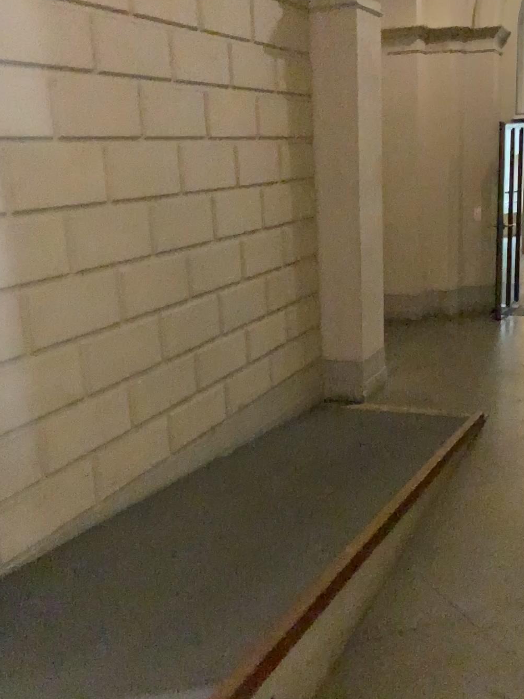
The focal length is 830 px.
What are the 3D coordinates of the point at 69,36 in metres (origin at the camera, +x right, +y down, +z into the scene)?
(-0.81, -1.32, 3.59)

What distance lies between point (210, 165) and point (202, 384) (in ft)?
4.05

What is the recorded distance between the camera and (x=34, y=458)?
3.51 meters

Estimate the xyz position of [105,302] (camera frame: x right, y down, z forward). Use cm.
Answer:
(-73, -22, 390)

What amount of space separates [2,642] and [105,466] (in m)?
1.25

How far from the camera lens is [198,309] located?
15.4ft

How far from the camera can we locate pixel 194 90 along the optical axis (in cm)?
456

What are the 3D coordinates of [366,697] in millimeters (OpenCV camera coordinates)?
(378, 1254, 2964)

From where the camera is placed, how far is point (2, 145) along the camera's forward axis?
10.7 feet

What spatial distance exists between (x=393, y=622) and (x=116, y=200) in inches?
89.5

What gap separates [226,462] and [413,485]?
1.15 meters

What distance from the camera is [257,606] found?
3.04 m

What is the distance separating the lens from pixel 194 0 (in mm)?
4523

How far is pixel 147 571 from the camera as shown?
336 centimetres

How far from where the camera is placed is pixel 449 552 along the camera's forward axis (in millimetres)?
4011

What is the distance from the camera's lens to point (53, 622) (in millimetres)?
2943

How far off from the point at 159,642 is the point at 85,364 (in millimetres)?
1435
